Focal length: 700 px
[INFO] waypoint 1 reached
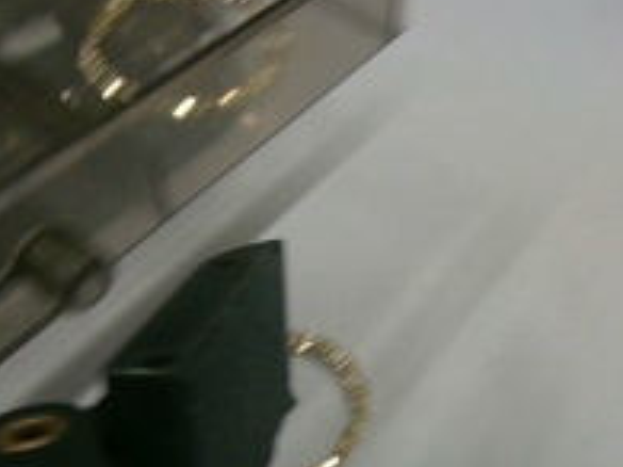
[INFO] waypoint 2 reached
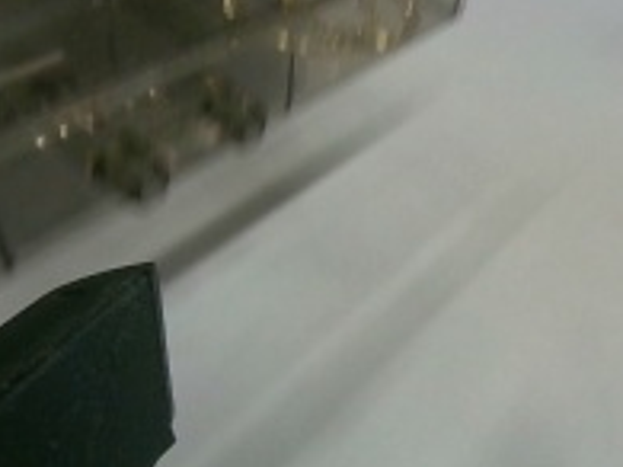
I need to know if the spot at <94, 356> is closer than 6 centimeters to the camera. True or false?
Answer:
False.
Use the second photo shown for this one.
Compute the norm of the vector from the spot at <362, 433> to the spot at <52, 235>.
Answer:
About 9.8 centimeters.
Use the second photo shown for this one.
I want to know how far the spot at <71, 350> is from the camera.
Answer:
About 7.2 centimeters.
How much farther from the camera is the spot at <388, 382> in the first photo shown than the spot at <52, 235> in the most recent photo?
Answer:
4.9 centimeters.
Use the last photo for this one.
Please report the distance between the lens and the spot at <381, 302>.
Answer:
About 22.5 centimeters.
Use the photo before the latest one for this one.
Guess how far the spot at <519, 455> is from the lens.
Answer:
About 17.4 centimeters.
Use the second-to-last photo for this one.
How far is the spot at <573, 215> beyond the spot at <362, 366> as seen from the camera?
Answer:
About 3.0 centimeters.
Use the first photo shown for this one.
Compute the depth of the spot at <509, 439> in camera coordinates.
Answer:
About 17.7 centimeters.
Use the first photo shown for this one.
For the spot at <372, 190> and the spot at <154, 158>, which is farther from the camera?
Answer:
The spot at <372, 190>.
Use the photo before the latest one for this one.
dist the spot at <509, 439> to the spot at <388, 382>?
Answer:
About 3.7 centimeters.
